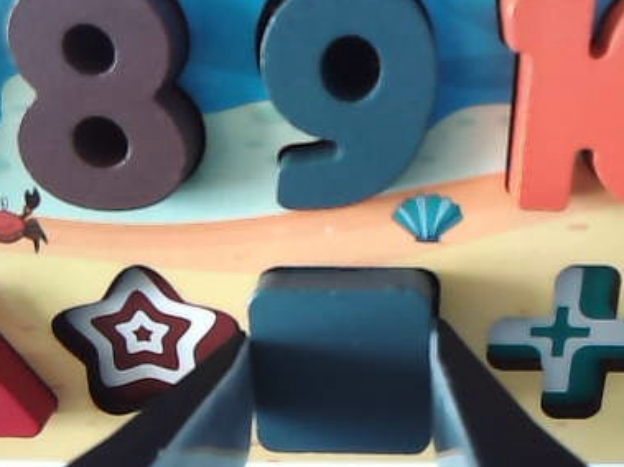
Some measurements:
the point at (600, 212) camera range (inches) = 5.1
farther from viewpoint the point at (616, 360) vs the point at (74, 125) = point at (616, 360)
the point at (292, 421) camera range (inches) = 4.8
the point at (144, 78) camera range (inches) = 4.7
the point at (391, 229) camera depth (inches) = 5.3
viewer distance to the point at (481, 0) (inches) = 4.6
